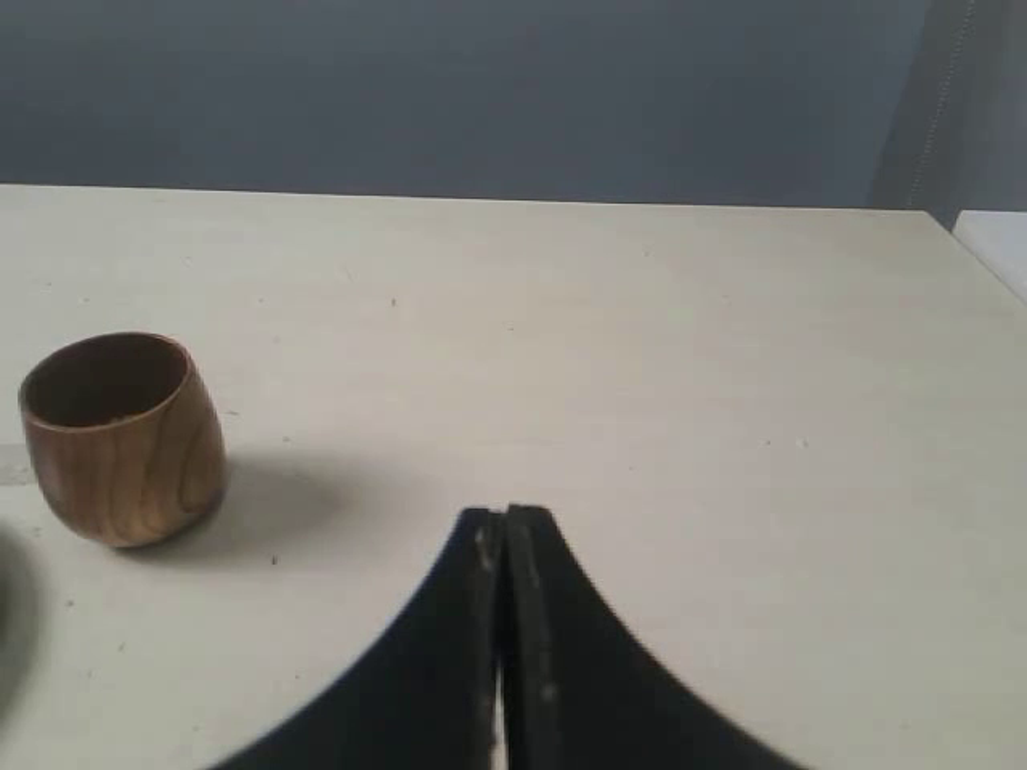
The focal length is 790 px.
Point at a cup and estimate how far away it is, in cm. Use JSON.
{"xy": [122, 429], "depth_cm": 30.7}
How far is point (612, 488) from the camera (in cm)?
39.6
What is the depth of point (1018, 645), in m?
0.33
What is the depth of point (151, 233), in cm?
61.1
